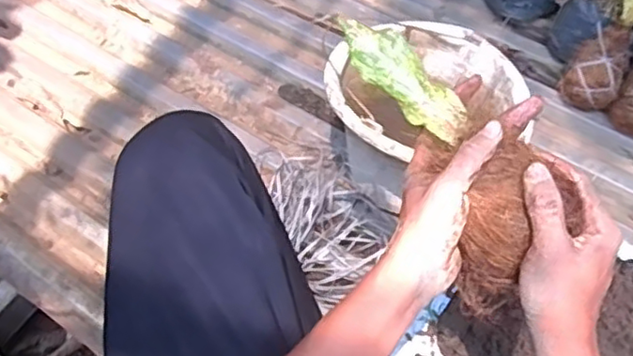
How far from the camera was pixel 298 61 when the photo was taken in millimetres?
1086

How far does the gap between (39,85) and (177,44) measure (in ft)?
0.783

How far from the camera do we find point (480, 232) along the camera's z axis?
0.475m

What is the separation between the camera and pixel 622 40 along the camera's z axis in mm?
920

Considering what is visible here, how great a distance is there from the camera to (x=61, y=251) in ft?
2.915

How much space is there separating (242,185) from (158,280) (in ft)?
0.334

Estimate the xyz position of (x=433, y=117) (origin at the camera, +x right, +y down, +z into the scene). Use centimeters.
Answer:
(8.8, -4.5, 50.5)

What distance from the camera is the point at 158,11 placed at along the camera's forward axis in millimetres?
1136

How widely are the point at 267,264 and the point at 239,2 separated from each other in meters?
0.753

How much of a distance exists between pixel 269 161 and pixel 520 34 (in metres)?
0.481

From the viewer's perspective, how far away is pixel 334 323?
1.517 ft

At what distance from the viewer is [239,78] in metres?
1.049

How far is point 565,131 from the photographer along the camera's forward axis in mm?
987

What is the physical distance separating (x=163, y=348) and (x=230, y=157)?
16.3 centimetres

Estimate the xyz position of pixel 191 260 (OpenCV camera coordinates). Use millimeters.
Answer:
(-99, 65, 485)

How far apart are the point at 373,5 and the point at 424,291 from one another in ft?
2.519

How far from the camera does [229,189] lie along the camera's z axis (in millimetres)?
504

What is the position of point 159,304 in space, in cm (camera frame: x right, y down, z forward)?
(-12.4, 9.9, 48.2)
